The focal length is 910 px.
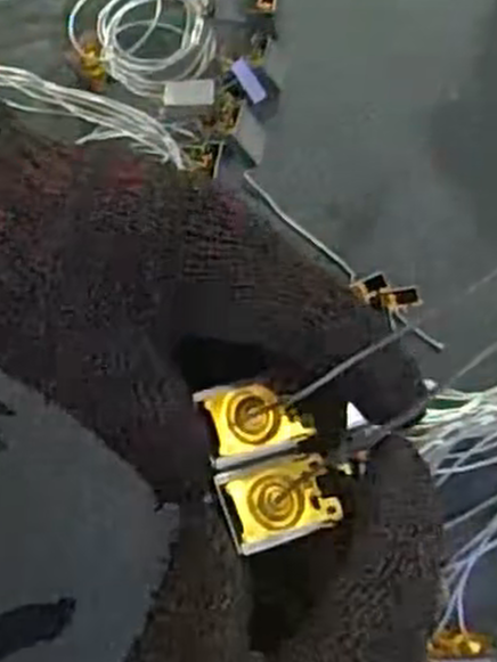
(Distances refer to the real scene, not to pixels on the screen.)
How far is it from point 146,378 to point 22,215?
0.061 meters

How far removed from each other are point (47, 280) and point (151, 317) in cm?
3.2

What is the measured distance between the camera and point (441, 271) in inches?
23.32

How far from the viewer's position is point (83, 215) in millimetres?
255

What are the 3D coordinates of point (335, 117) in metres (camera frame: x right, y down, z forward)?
(0.062, -0.151, 0.627)

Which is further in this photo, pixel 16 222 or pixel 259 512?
pixel 259 512

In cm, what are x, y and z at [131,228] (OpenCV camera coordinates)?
(-3.3, -2.9, 25.6)

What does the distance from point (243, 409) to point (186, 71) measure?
0.339m

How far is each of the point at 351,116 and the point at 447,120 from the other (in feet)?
0.217

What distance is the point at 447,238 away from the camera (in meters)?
0.591

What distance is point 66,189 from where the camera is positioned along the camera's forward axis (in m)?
0.256

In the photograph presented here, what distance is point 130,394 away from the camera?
0.276 metres

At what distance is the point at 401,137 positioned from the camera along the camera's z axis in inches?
24.18

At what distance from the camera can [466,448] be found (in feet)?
1.733

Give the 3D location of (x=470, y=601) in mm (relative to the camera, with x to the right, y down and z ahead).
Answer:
(123, 147, 536)

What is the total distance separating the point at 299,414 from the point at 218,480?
0.111ft

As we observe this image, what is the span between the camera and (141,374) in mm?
274

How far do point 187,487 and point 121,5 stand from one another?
41.0 centimetres

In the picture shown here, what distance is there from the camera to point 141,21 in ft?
1.959

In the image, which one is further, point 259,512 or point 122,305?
point 259,512
